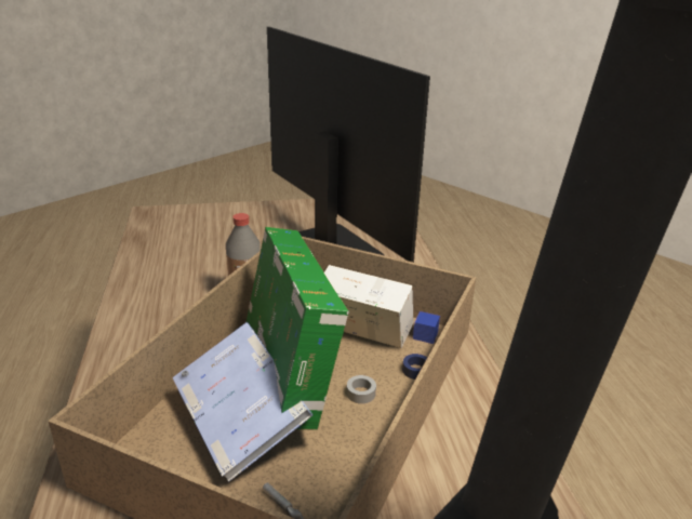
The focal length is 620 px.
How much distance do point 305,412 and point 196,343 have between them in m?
0.29

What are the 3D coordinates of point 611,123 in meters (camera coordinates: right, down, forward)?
(0.174, -0.089, 0.407)

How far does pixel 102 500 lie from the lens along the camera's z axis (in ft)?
2.67

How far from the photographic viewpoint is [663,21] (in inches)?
14.42

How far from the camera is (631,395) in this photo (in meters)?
2.08

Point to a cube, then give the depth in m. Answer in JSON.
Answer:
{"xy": [426, 328], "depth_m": 1.127}

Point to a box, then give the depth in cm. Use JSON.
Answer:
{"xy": [296, 320], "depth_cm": 83.2}

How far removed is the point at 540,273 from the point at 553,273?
0.056 ft

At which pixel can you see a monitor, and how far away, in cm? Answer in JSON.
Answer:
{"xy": [348, 140], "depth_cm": 126.9}

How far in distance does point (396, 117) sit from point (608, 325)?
28.27 inches

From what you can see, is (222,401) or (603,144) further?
(222,401)

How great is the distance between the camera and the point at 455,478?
0.87 meters

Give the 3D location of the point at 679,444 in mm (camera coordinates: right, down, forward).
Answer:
(1016, 565, 1888)

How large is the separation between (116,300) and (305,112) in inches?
22.47

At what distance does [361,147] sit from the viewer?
1236mm

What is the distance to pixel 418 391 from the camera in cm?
87.7

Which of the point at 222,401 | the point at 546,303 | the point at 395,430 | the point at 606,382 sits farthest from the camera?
the point at 606,382

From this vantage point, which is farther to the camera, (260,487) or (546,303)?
(260,487)

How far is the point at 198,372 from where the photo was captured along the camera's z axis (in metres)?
0.95

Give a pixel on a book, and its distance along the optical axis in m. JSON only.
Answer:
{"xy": [238, 401], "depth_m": 0.892}

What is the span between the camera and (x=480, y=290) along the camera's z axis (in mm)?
2649
